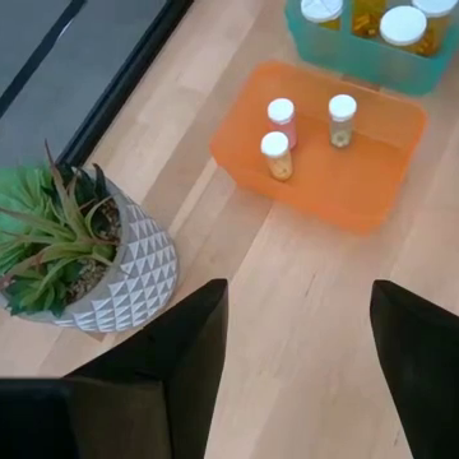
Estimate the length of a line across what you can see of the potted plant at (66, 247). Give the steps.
Physical size ≈ 12.4 cm
Endpoints: (7, 309), (121, 191)
Apparent size = sqrt((121 - 7)^2 + (309 - 191)^2) = 164 px
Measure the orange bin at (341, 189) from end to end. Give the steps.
Physical size ≈ 19.4 cm
Endpoints: (233, 106), (403, 175)
Apparent size = sqrt((403 - 233)^2 + (175 - 106)^2) = 183 px
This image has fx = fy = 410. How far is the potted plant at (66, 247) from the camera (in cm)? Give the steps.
Depth = focal length * physical size / apparent size = 410 * 12.4 / 164 = 31.0 cm
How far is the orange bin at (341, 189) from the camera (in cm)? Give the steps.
Depth = focal length * physical size / apparent size = 410 * 19.4 / 183 = 43.5 cm
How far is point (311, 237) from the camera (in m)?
0.432
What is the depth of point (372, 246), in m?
0.419
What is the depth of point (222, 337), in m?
0.098
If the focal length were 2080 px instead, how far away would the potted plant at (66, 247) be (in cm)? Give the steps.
Depth = focal length * physical size / apparent size = 2080 * 12.4 / 164 = 157.3 cm
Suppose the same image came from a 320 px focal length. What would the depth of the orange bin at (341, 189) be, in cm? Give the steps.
Depth = focal length * physical size / apparent size = 320 * 19.4 / 183 = 33.9 cm
